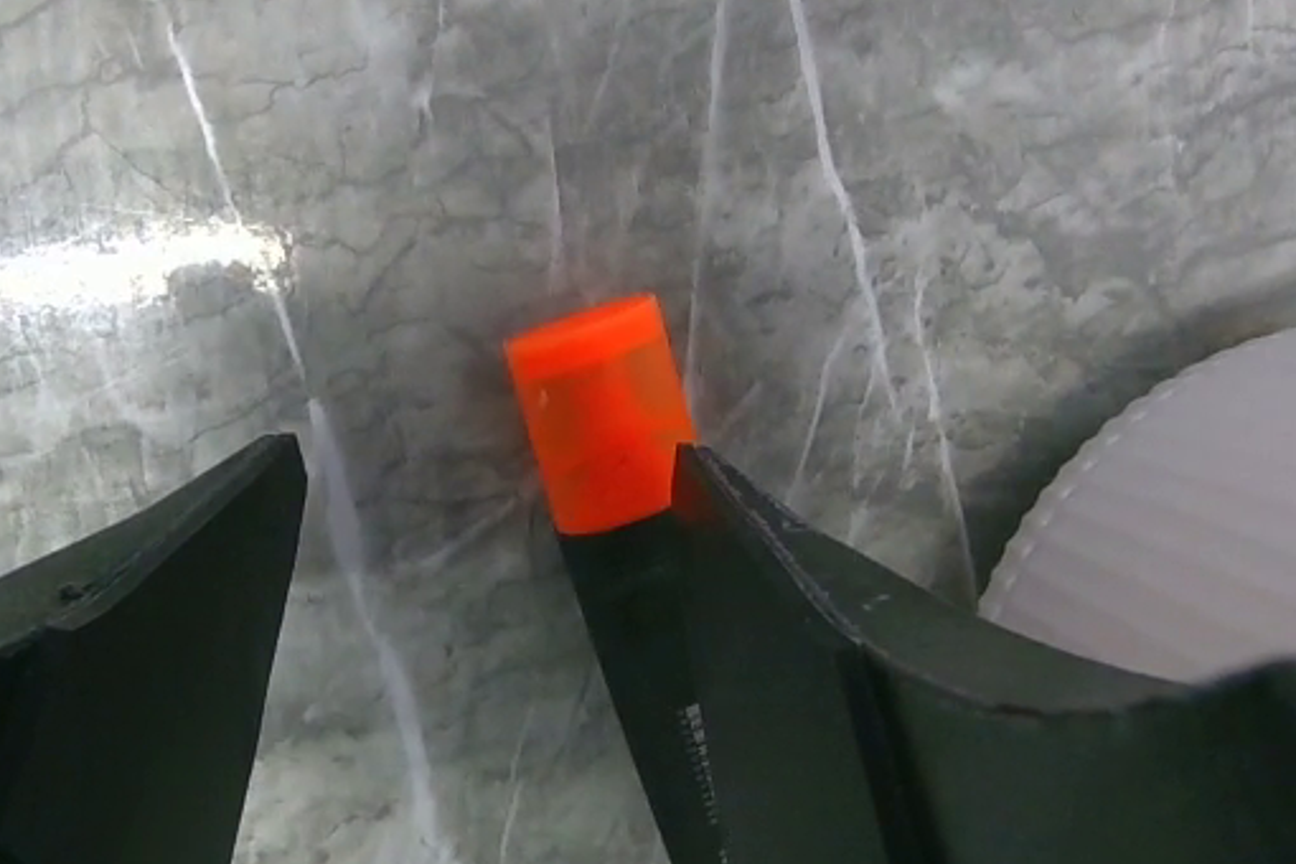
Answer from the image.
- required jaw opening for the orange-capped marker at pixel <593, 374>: 2.6 centimetres
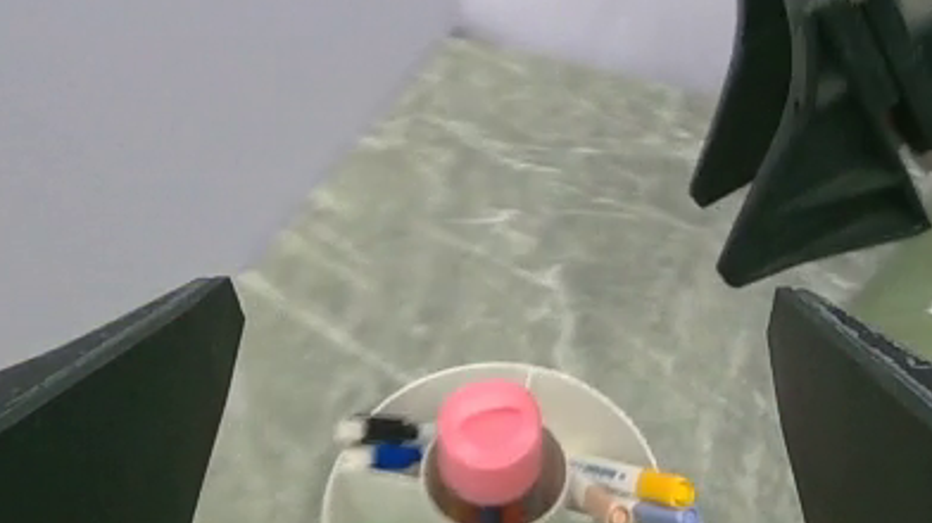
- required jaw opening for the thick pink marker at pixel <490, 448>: 4.2 centimetres
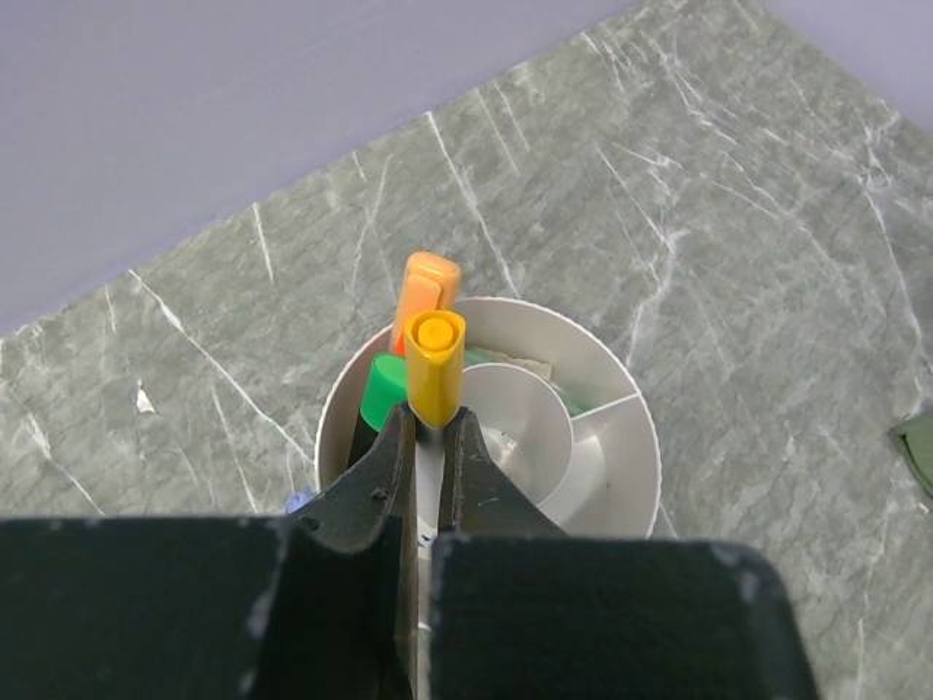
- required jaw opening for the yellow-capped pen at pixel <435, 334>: 1.1 centimetres
